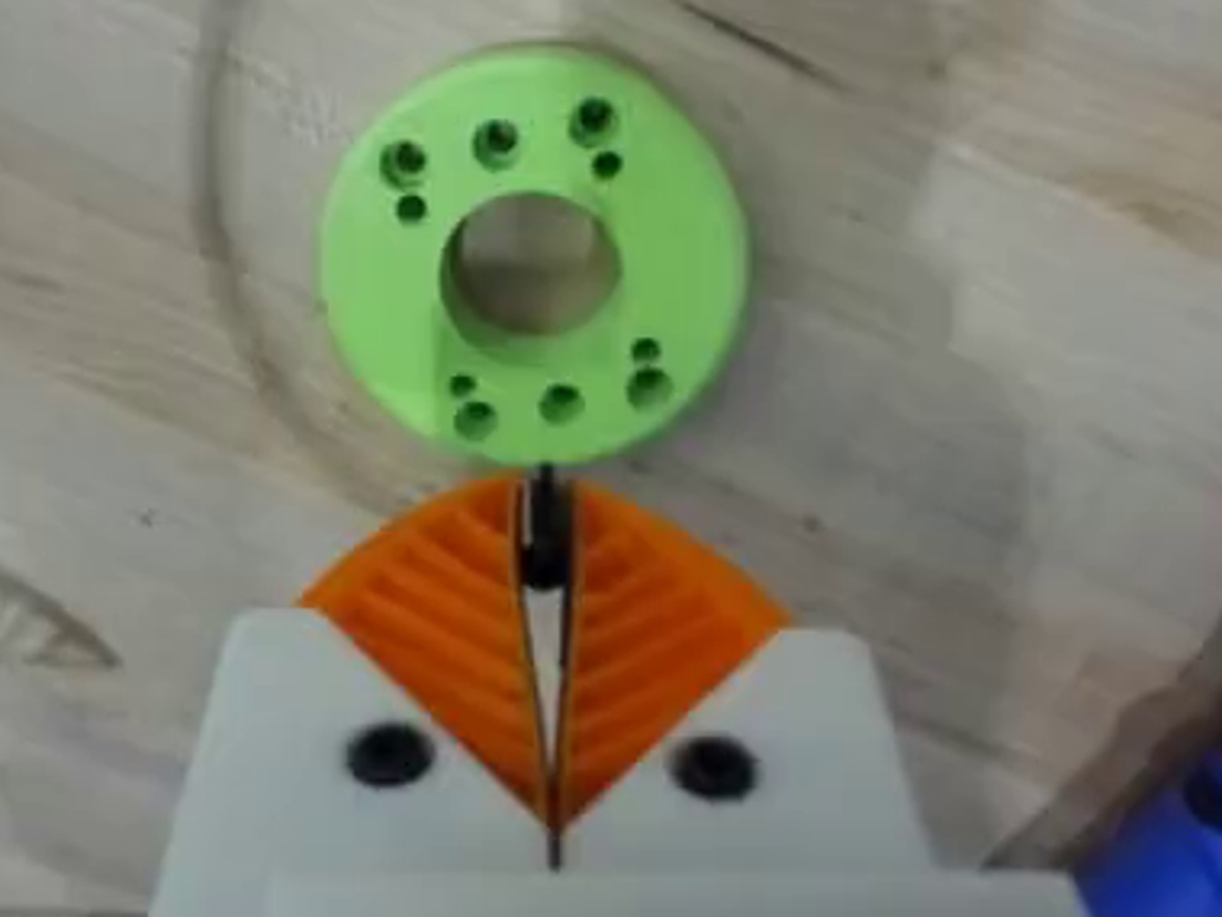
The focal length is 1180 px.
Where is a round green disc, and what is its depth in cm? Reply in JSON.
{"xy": [532, 117], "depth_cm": 22.6}
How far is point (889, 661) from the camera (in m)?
0.30
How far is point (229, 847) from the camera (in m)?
0.14
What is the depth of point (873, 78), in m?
0.24
